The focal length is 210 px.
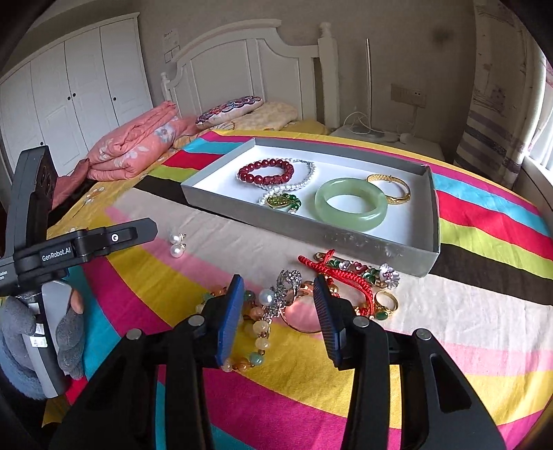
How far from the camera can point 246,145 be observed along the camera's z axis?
0.34m

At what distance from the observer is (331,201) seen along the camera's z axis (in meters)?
0.24

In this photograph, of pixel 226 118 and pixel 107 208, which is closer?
pixel 107 208

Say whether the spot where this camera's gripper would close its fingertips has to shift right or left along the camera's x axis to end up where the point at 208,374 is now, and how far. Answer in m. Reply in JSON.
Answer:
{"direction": "left", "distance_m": 0.049}

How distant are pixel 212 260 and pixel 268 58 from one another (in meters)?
1.20

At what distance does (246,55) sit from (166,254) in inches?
50.29

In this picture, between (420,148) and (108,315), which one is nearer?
(108,315)

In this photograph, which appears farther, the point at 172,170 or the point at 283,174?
the point at 172,170

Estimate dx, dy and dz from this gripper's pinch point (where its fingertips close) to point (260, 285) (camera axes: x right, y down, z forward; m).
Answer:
(-0.016, 0.010, 0.041)

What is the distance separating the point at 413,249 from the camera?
0.450 feet

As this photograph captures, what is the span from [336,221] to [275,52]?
115.1 cm

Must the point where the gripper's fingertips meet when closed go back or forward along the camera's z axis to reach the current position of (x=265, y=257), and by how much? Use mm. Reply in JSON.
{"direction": "forward", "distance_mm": 63}

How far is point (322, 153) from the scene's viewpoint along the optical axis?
1.017ft

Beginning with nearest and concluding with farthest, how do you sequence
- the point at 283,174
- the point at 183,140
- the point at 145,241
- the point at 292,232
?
the point at 145,241 < the point at 292,232 < the point at 283,174 < the point at 183,140

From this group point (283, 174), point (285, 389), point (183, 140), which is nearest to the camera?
point (285, 389)

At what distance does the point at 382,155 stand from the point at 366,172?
35 mm

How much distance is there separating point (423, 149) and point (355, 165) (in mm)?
673

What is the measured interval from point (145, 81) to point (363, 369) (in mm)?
2606

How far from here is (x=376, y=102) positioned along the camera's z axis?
82.1cm

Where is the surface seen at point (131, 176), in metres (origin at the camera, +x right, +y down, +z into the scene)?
(-0.749, -0.266, 0.878)

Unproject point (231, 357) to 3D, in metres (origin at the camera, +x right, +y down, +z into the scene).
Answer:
(-0.032, 0.089, 0.125)

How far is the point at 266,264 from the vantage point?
185mm

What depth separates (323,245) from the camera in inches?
7.38

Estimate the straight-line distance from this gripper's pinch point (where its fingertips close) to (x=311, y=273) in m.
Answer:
0.05

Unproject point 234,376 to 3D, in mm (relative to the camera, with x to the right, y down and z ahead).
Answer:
(-29, 98, 115)

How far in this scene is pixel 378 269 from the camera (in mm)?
163

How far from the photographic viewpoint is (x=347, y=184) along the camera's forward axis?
9.28 inches
